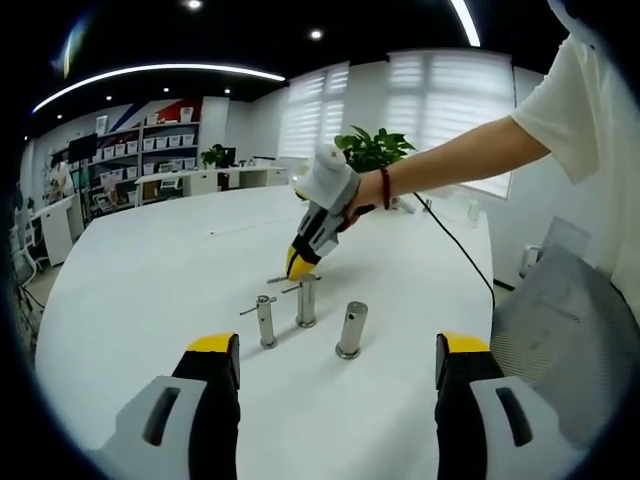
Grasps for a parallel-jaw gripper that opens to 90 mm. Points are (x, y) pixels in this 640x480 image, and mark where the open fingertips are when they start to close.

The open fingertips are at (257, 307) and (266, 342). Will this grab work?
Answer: Yes

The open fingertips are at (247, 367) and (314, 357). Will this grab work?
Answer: No

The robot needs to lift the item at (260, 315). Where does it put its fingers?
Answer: [[248, 312], [286, 331]]

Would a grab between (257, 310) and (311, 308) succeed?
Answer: No

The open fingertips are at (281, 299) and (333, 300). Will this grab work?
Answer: Yes

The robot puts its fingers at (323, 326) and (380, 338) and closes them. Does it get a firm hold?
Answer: Yes

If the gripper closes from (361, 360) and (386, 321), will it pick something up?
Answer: No

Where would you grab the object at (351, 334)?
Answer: [[326, 320], [380, 338]]

